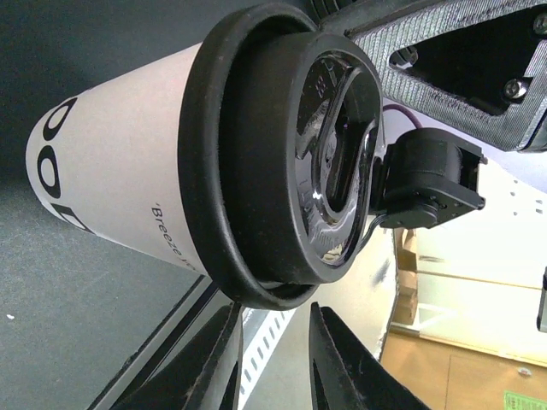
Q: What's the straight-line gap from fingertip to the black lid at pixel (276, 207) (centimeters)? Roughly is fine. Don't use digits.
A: Four centimetres.
